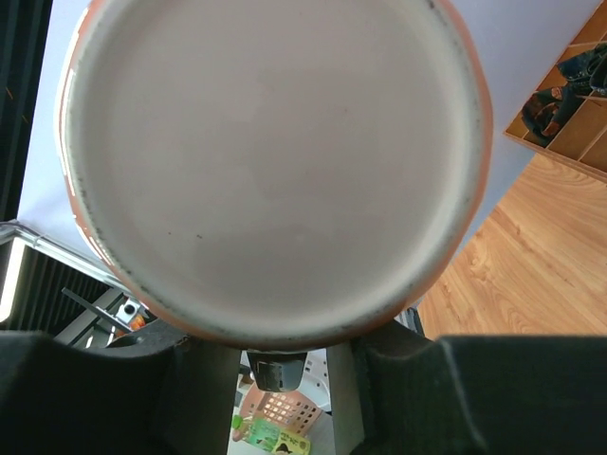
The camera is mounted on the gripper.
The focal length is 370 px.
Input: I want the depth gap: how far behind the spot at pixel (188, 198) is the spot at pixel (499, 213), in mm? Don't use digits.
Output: six hundred six millimetres
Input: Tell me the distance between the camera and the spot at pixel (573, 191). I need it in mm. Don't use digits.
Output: five hundred twenty-four millimetres
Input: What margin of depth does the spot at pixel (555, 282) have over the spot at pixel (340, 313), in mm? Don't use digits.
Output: four hundred five millimetres
